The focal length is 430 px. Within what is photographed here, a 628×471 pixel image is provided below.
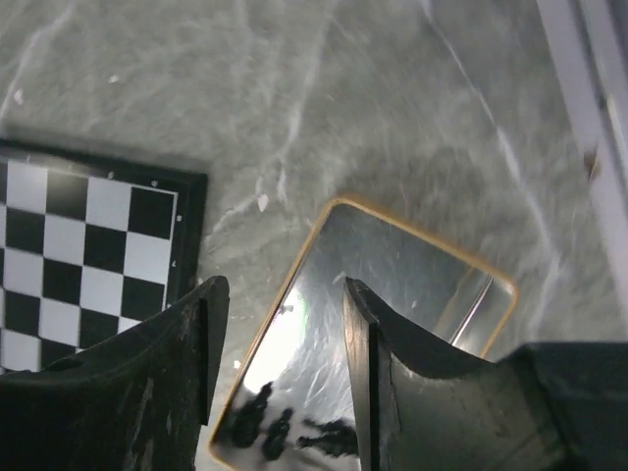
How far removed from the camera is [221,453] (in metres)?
0.325

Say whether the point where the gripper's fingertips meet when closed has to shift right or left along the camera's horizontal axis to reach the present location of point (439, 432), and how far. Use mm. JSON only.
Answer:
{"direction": "right", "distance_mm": 27}

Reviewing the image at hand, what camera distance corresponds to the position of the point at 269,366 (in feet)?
1.005

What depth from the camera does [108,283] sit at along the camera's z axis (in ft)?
0.972

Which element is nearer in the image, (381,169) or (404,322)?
(404,322)

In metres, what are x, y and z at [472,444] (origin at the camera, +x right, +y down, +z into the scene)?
(0.018, 0.023, 0.048)

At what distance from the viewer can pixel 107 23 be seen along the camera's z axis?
27.9 centimetres

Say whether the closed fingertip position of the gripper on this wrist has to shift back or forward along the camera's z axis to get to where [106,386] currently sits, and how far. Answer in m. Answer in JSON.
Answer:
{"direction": "back", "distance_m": 0.090}

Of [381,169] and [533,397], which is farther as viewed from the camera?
[381,169]

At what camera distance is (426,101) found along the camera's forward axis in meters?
0.263

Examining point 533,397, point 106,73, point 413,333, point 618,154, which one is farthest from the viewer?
point 106,73

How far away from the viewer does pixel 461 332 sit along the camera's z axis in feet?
0.936

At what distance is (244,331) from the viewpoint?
1.007 ft

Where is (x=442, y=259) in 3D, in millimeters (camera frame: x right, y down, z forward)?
(82, 16, 277)

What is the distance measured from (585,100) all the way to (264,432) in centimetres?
30.6

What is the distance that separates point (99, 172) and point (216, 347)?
20.4 cm

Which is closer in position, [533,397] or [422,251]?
[533,397]

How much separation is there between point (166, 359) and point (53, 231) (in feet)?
0.861

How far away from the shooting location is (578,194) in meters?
0.262

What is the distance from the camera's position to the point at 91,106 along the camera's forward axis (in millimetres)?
291

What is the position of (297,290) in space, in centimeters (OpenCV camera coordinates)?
(-1.2, 3.8, 29.3)

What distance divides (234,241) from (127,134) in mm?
105

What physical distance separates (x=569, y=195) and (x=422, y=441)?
25.2 cm

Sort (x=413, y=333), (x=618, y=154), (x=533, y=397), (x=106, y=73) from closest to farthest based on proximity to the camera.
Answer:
(x=533, y=397), (x=413, y=333), (x=618, y=154), (x=106, y=73)

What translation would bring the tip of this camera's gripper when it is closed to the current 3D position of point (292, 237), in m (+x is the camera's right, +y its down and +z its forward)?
(-0.004, -0.016, 0.141)

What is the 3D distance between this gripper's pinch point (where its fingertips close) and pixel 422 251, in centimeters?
15.2

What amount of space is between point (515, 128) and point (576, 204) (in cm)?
6.0
